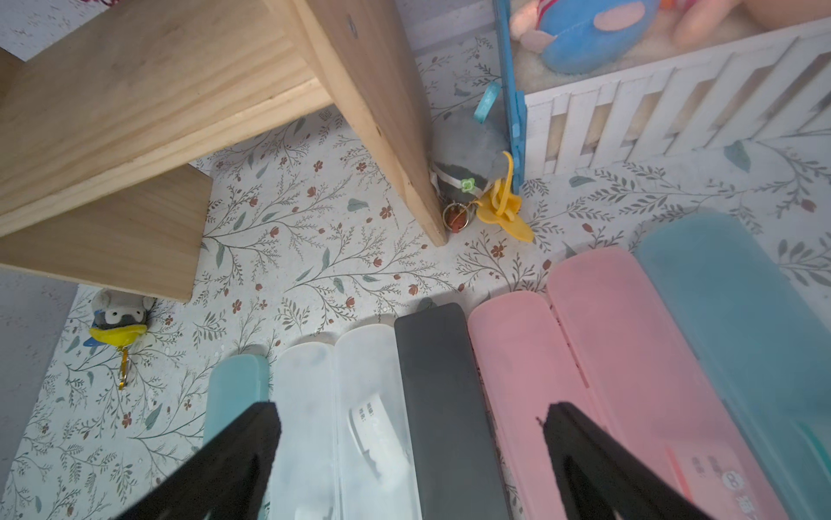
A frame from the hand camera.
[request] Does dragging the pink pencil case @ 598,351 rightward take it away from the middle of the image?
[A] no [B] yes
[reply] [B]
[request] Would cropping away the right half of the photo leave the part of the blue case @ 734,329 in it?
[A] yes [B] no
[reply] [B]
